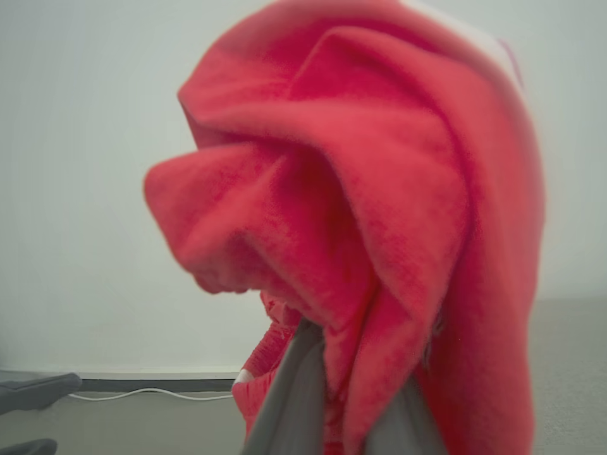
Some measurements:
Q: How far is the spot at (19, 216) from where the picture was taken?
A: 776 mm.
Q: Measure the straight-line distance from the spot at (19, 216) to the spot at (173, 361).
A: 501 mm.
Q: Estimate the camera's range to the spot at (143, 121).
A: 677 mm.
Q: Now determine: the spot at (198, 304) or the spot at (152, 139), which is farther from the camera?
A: The spot at (198, 304).
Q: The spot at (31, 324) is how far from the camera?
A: 870 mm.
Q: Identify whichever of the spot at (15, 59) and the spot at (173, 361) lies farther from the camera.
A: The spot at (173, 361).
